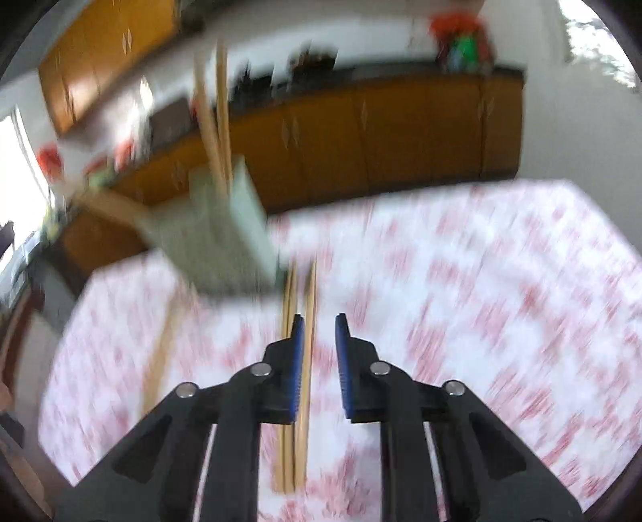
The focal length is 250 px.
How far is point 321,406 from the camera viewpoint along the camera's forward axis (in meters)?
0.185

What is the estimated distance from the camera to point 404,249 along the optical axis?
0.967 feet

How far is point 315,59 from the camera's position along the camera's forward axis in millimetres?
1044

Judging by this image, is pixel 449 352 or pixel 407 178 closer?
pixel 449 352

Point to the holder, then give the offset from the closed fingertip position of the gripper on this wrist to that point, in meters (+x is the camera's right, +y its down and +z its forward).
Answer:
(224, 237), offset (-0.091, -0.060, 0.093)

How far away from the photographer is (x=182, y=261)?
25.1 centimetres

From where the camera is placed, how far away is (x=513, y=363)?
157mm

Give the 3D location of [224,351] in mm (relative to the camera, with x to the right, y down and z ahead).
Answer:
(-105, 99, 246)

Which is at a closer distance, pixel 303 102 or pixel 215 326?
pixel 215 326

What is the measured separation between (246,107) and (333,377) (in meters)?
1.332

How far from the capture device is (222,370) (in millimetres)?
229

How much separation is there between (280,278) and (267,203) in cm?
129.7

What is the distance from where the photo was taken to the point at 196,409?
0.061 m

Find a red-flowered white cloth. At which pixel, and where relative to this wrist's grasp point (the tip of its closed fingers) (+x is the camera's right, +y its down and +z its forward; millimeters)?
(481, 281), offset (179, -15, 102)

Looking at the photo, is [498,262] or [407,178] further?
[407,178]

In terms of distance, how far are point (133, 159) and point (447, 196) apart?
7.298 ft

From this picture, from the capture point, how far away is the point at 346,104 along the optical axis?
3.579 feet

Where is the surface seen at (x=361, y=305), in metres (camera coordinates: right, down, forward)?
(0.044, 0.045, 0.253)

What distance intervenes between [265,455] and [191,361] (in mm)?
142
